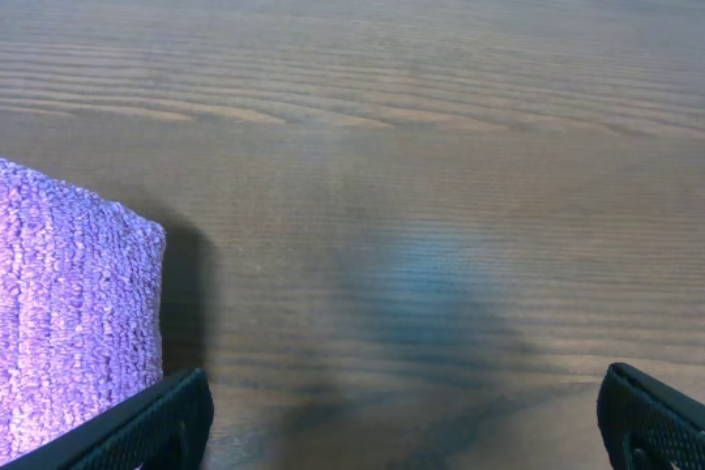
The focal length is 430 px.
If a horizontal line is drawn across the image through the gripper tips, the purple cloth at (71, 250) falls above it.
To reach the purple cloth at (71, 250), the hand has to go left.
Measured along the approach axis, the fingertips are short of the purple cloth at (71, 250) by 5 cm.
